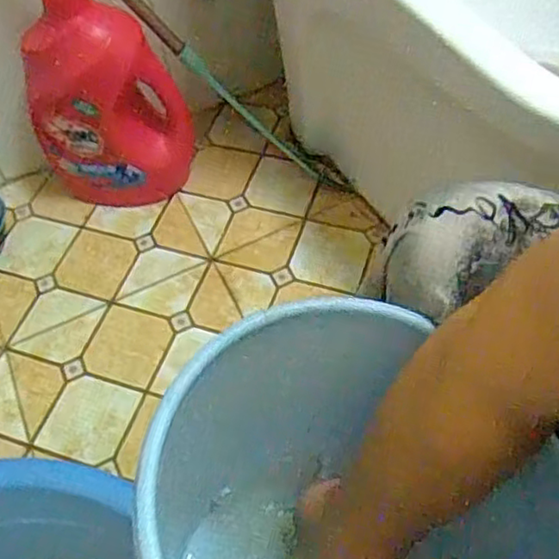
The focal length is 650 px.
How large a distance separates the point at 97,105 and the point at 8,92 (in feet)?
0.609

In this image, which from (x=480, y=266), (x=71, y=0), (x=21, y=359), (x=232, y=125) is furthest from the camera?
(x=232, y=125)

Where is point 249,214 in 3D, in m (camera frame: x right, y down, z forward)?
(-0.046, -0.099, 0.991)

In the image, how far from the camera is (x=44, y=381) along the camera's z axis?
2.788 feet

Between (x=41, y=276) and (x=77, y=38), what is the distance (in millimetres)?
345

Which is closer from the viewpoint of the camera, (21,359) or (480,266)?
(480,266)

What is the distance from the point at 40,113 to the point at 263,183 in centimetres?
34.0

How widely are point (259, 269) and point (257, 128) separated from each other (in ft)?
0.759

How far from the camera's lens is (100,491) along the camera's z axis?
0.583 metres

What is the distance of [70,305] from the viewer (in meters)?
0.919

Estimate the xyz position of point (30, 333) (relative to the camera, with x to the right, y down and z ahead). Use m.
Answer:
(-0.340, 0.074, 0.892)

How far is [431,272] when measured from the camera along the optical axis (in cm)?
38.3

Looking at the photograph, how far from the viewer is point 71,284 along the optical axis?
93.9cm

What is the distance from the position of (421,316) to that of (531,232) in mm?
78

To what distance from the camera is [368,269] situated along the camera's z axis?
3.014ft

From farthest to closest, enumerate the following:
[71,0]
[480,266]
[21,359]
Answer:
1. [21,359]
2. [71,0]
3. [480,266]

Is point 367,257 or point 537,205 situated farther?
point 367,257

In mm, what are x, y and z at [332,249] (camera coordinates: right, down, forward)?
(77, -43, 932)

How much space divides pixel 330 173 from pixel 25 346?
0.511 meters

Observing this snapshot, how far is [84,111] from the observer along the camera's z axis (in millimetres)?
866

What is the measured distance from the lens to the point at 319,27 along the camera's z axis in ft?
2.832

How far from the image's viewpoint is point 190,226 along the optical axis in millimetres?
985

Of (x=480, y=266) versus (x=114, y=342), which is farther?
(x=114, y=342)
